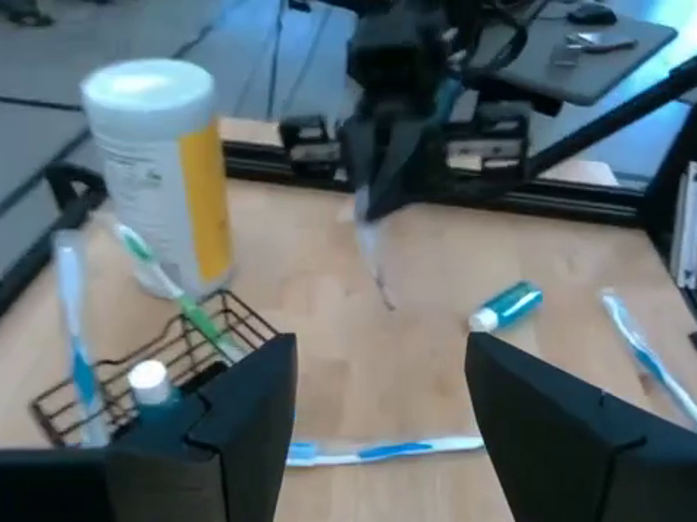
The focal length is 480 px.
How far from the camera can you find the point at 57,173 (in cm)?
59.6

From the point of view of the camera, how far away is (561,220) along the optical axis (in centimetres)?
64.9

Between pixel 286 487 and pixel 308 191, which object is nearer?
pixel 286 487

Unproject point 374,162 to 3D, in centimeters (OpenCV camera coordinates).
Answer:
(1.7, -6.6, 32.0)

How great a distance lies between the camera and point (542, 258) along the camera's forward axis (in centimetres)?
58.7

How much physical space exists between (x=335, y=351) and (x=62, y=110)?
266.8cm

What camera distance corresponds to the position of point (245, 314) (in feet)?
1.587

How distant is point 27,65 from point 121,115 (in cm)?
326.4

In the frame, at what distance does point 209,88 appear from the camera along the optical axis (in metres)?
0.392

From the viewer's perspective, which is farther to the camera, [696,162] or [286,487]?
[696,162]

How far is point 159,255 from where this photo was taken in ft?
1.456

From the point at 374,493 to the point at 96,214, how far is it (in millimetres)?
467

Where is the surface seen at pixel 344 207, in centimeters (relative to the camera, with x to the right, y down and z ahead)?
(-0.7, -7.1, 63.7)

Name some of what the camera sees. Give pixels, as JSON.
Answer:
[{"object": "wrapped toothbrush", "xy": [376, 258]}]

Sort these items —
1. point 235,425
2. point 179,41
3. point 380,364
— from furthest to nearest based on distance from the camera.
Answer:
point 179,41
point 380,364
point 235,425

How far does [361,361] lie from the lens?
1.478 ft

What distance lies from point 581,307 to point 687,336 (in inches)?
4.25

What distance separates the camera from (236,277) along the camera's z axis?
20.52 inches
